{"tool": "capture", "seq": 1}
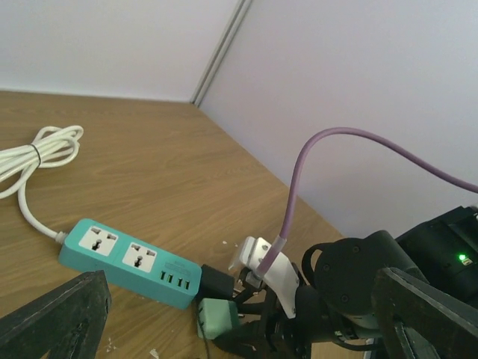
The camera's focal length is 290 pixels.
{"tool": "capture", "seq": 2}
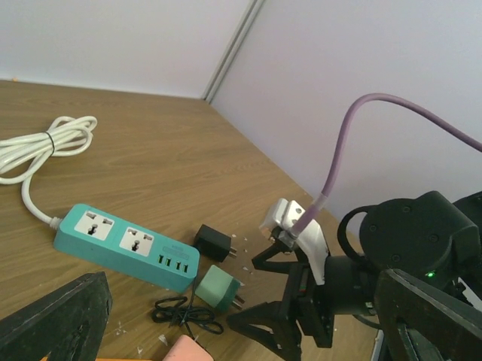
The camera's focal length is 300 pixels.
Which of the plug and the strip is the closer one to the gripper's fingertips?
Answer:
strip
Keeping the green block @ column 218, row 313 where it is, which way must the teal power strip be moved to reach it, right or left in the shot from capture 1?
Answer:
right
